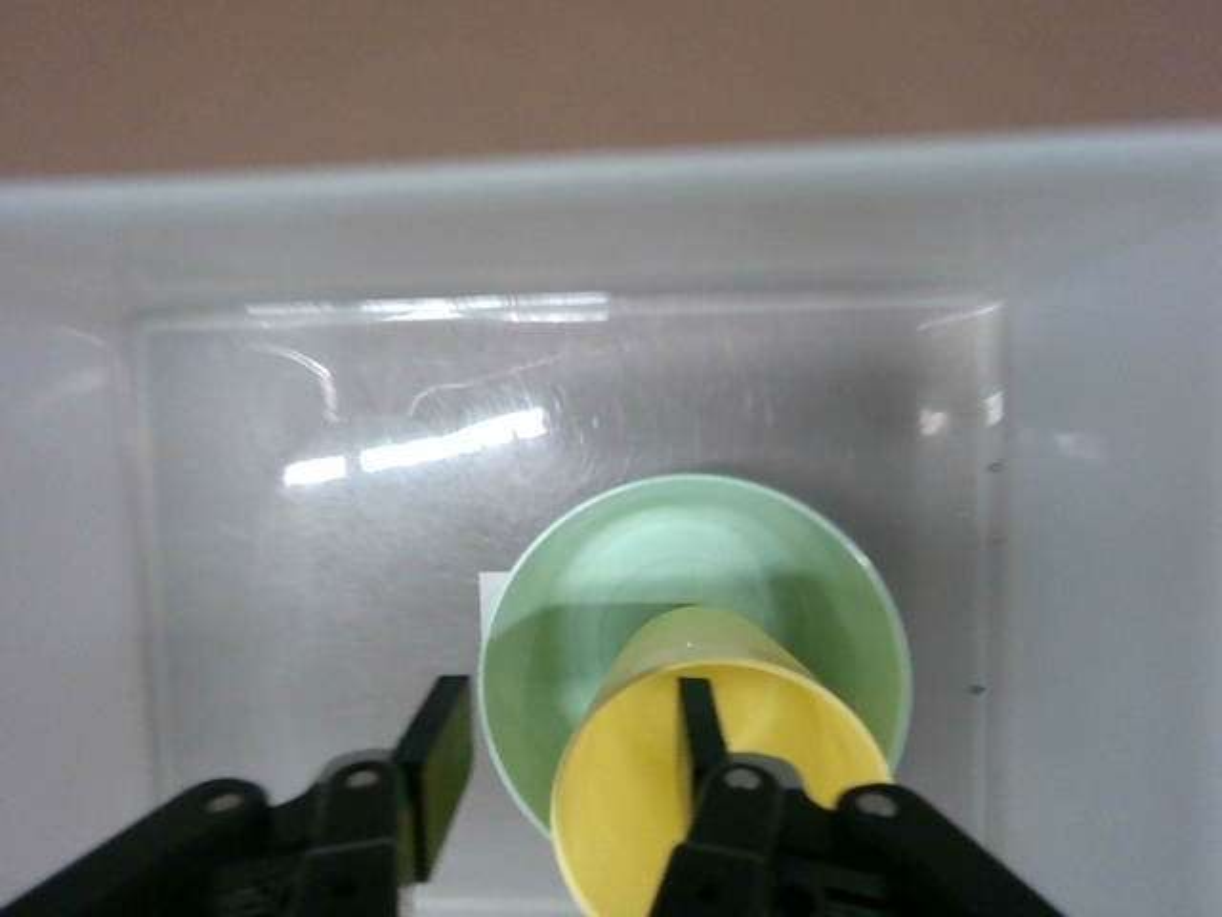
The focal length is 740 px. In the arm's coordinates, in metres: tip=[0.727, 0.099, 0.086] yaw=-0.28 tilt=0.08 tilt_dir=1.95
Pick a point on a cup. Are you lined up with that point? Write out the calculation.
Cup: at (640, 774)
Going straight down, the gripper lands at: (571, 742)
Error right in the image ~ 0.014 m
Error up in the image ~ -0.020 m
Image right, in the arm's axes = (cos(yaw), sin(yaw)) = (cos(-0.28), sin(-0.28)) = (0.961, -0.276)
Image up, in the arm's axes = (-sin(yaw), cos(yaw)) = (0.276, 0.961)
Move = error right * image right + error up * image up = 0.014 * (0.961, -0.276) + (-0.020) * (0.276, 0.961) = (0.008, -0.023) m
New position = tip + move = (0.727, 0.099) + (0.008, -0.023) = (0.735, 0.076) m
Length of the move = sqrt(0.008**2 + (-0.023)**2) = 0.024 m
Lined up (within 0.02 m)? 0.024 >= 0.02, so no
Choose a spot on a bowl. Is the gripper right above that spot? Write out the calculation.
Bowl: at (667, 566)
Going straight down, the gripper lands at: (571, 742)
Error right in the image ~ 0.024 m
Error up in the image ~ 0.027 m
Image right, in the arm's axes = (cos(yaw), sin(yaw)) = (cos(-0.28), sin(-0.28)) = (0.961, -0.276)
Image up, in the arm's axes = (-sin(yaw), cos(yaw)) = (0.276, 0.961)
Move = error right * image right + error up * image up = 0.024 * (0.961, -0.276) + 0.027 * (0.276, 0.961) = (0.031, 0.019) m
New position = tip + move = (0.727, 0.099) + (0.031, 0.019) = (0.758, 0.118) m
Length of the move = sqrt(0.031**2 + 0.019**2) = 0.036 m
Lined up (within 0.02 m)? 0.036 >= 0.02, so no
